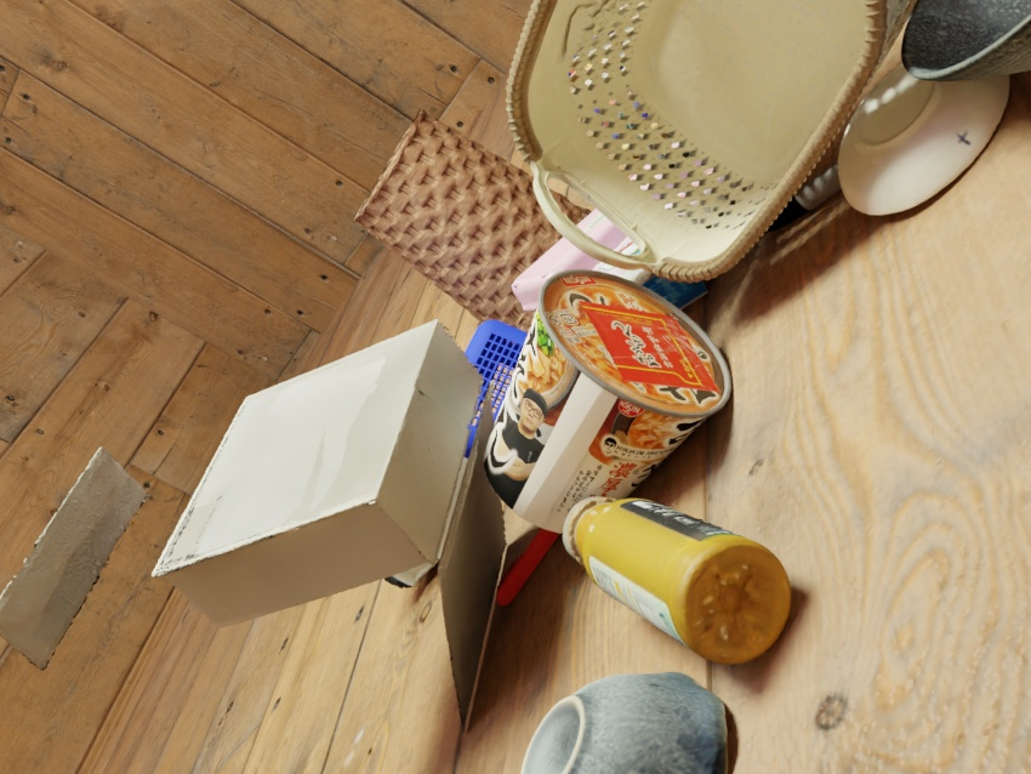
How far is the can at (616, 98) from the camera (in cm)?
93.2
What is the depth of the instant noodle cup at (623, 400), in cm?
66.4
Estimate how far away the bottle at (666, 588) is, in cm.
54.5
